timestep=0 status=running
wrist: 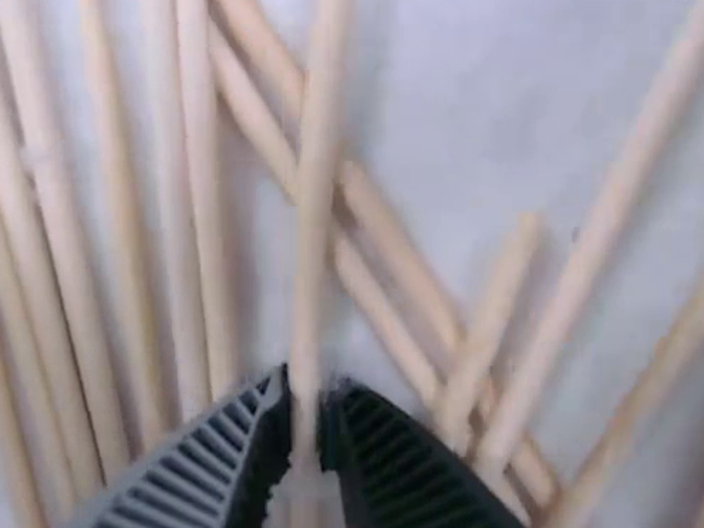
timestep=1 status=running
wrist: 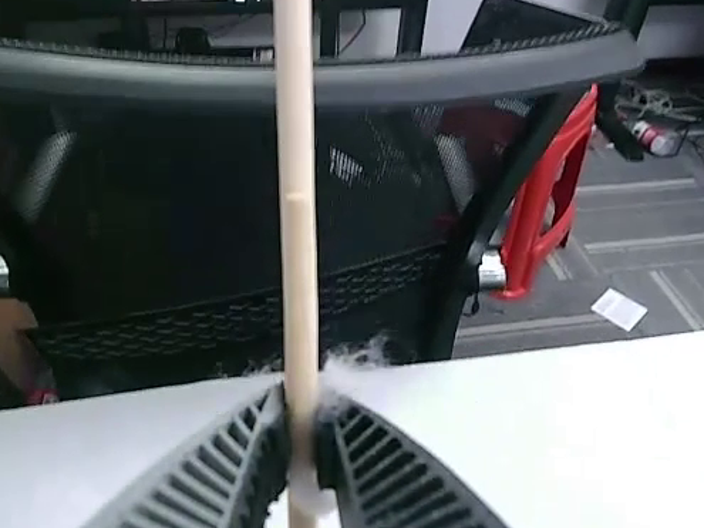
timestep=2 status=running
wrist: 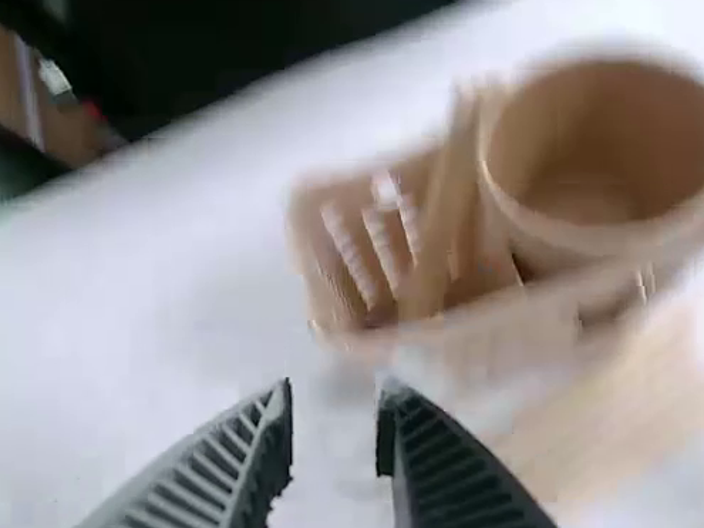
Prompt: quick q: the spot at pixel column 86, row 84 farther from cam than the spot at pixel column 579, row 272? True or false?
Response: true

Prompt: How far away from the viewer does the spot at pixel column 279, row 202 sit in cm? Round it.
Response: about 43 centimetres

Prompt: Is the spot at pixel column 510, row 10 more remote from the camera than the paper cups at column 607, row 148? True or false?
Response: true

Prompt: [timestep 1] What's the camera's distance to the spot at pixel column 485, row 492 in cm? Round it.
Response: about 36 centimetres

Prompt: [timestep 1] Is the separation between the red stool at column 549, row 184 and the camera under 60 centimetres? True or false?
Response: false

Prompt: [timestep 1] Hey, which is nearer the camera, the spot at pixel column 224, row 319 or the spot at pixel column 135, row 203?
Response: the spot at pixel column 135, row 203

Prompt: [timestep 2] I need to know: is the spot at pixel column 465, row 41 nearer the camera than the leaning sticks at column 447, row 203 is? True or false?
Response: false

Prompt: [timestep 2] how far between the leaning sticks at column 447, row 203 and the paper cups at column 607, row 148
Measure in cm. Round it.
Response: about 7 centimetres

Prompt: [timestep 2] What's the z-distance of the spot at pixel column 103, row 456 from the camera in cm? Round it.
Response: about 38 centimetres

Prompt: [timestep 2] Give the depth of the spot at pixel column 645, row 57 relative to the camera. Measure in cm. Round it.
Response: about 21 centimetres

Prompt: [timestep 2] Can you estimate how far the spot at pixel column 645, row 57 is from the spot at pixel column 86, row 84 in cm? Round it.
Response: about 58 centimetres

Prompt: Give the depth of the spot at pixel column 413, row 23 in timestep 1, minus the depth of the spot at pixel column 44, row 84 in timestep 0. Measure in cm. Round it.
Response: 177 centimetres

